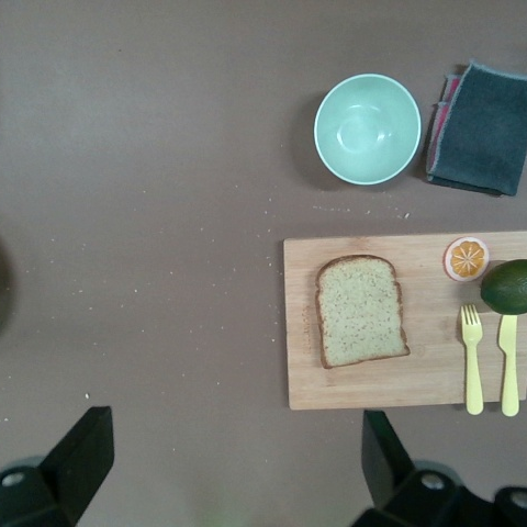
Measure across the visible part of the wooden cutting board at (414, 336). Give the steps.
True size ≈ 23.6 cm
Endpoints: (411, 236), (417, 405)
Size in the image = √((417 − 411)² + (405 − 236)²) = 169 px
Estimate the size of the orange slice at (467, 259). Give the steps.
True size ≈ 5.6 cm
Endpoints: (445, 259), (489, 259)
Size in the image = 489 − 445 = 44 px
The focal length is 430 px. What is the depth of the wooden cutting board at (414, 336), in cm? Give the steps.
Distance from the camera = focal length × true size ÷ size in the image = 430 × 23.6 ÷ 169 = 60.0 cm
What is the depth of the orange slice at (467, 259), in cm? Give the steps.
Distance from the camera = focal length × true size ÷ size in the image = 430 × 5.6 ÷ 44 = 54.7 cm
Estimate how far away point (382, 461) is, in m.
0.12
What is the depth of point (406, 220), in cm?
54.8
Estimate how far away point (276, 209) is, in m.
0.55
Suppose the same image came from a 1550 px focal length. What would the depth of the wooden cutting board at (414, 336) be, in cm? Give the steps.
Distance from the camera = focal length × true size ÷ size in the image = 1550 × 23.6 ÷ 169 = 216.4 cm
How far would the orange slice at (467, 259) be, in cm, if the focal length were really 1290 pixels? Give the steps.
Distance from the camera = focal length × true size ÷ size in the image = 1290 × 5.6 ÷ 44 = 164.2 cm
